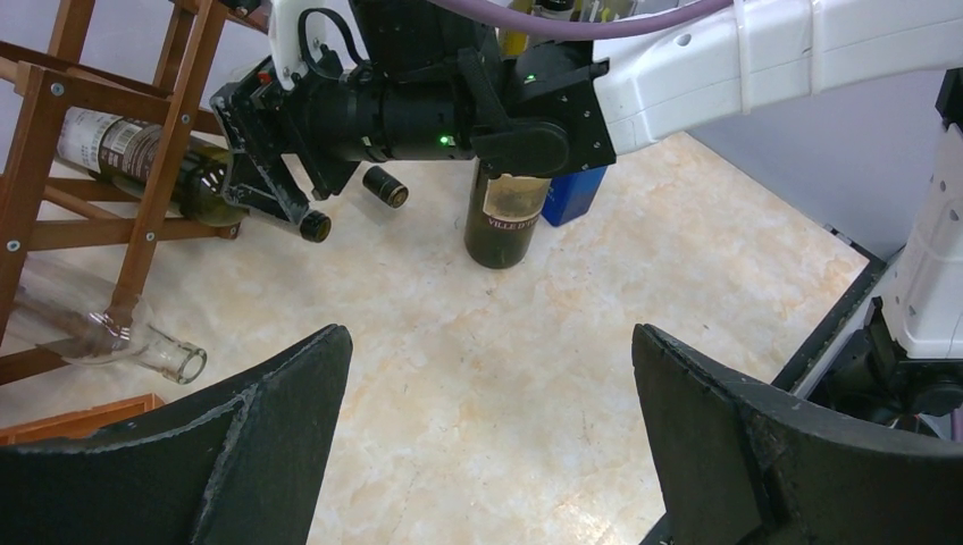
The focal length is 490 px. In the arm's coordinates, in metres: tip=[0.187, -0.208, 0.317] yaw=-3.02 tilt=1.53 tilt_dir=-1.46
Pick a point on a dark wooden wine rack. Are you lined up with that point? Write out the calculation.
Dark wooden wine rack: at (58, 84)
Where the gripper would land, going straight down: (439, 532)
Offset right in the image ~ -0.261 m
Offset up in the image ~ 0.202 m
Image right, in the arm's axes = (cos(yaw), sin(yaw)) = (cos(-3.02), sin(-3.02)) = (-0.993, -0.121)
Image up, in the arm's axes = (-sin(yaw), cos(yaw)) = (0.121, -0.993)
Move = offset right * image right + offset up * image up = -0.261 * (-0.993, -0.121) + 0.202 * (0.121, -0.993) = (0.284, -0.169) m
Goal = tip + move = (0.187, -0.208) + (0.284, -0.169) = (0.471, -0.377) m
Distance to move = sqrt(0.284**2 + (-0.169)**2) = 0.330 m
Lined up (within 0.02 m)? 0.330 >= 0.02, so no
